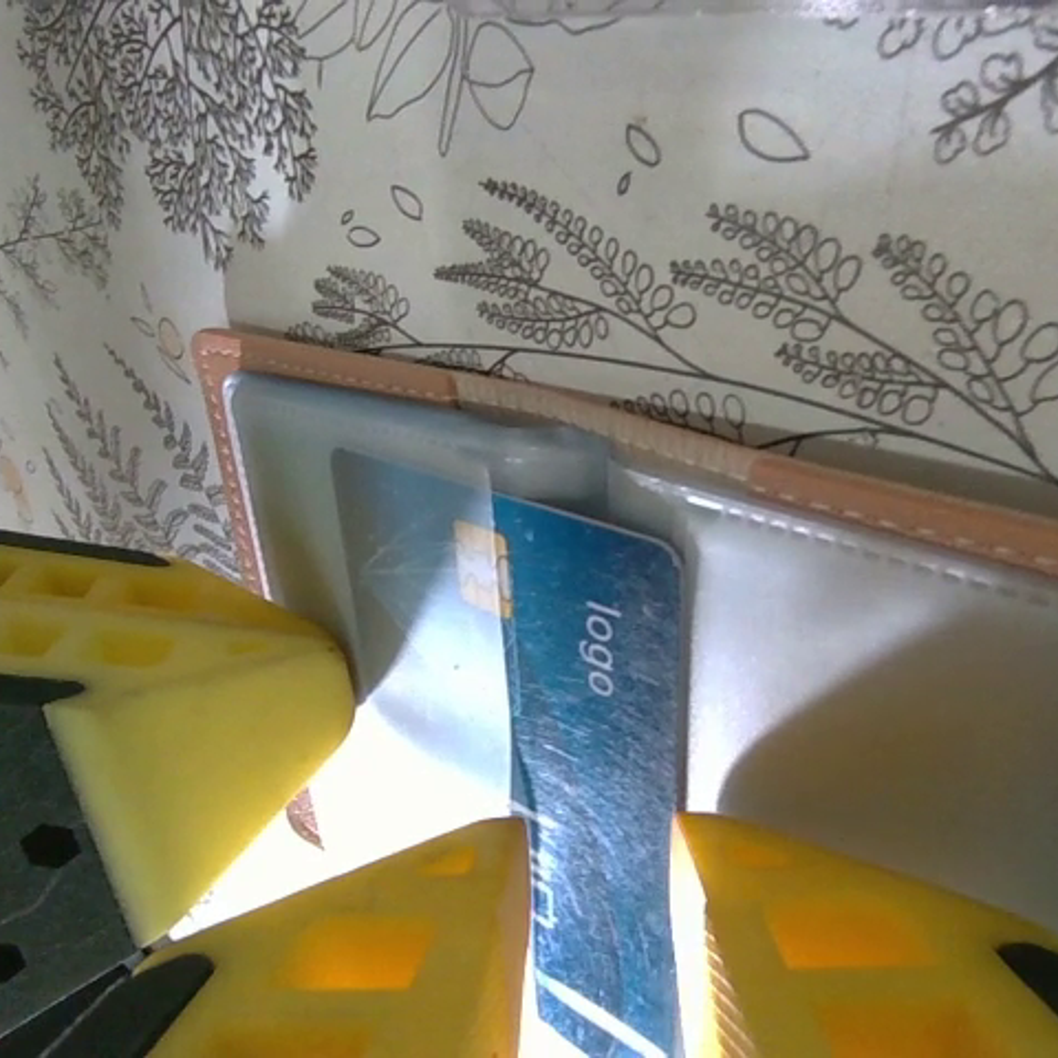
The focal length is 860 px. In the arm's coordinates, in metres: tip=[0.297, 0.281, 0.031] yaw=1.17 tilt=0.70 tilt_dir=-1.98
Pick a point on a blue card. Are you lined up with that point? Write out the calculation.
Blue card: at (585, 662)
Going straight down, the gripper lands at: (665, 796)
Error right in the image ≈ -0.012 m
Error up in the image ≈ 0.015 m
Image right, in the arm's axes = (cos(yaw), sin(yaw)) = (cos(1.17), sin(1.17)) = (0.390, 0.921)
Image up, in the arm's axes = (-sin(yaw), cos(yaw)) = (-0.921, 0.390)
Move = error right × image right + error up × image up = -0.012 × (0.390, 0.921) + 0.015 × (-0.921, 0.390) = (-0.018, -0.005) m
New position = tip + move = (0.297, 0.281) + (-0.018, -0.005) = (0.279, 0.276) m
Length of the move = √((-0.018)² + (-0.005)²) = 0.019 m
Lined up (within 0.02 m)? 0.019 < 0.02, so yes
